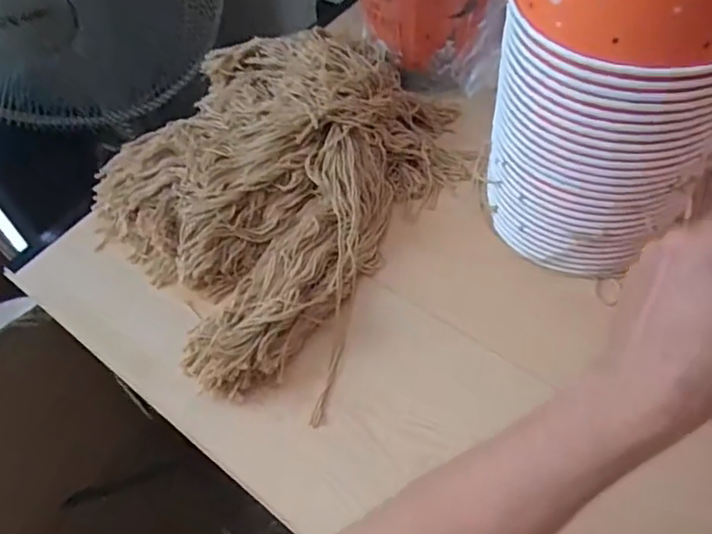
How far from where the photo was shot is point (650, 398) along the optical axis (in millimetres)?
274

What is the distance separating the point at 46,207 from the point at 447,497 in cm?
117.6

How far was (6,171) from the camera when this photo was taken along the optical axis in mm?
1104

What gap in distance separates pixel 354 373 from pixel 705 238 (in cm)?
27.4

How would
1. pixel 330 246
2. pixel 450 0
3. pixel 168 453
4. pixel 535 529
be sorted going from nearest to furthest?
1. pixel 535 529
2. pixel 330 246
3. pixel 450 0
4. pixel 168 453

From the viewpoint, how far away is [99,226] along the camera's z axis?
59.1cm

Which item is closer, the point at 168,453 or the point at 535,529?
the point at 535,529

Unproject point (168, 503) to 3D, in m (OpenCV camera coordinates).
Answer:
(-0.263, 0.332, 0.826)

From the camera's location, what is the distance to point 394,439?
1.431 feet

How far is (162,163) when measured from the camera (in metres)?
0.572

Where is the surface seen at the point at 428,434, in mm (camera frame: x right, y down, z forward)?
(54, 125, 438)

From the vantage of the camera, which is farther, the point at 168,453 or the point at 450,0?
the point at 168,453

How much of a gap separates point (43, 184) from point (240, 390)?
94.6 centimetres

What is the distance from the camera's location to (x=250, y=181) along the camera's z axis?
535mm

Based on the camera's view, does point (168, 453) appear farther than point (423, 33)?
Yes

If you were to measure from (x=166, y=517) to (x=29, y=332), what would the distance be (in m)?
0.391

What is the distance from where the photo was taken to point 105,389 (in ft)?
2.267

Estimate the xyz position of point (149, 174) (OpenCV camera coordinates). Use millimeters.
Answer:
(-200, -90, 570)

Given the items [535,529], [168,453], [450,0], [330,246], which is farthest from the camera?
[168,453]

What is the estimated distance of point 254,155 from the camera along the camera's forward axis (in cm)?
54.4

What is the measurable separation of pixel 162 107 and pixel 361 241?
20.14 inches

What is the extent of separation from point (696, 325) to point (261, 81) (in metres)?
0.506

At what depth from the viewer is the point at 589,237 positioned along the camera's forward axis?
466 millimetres
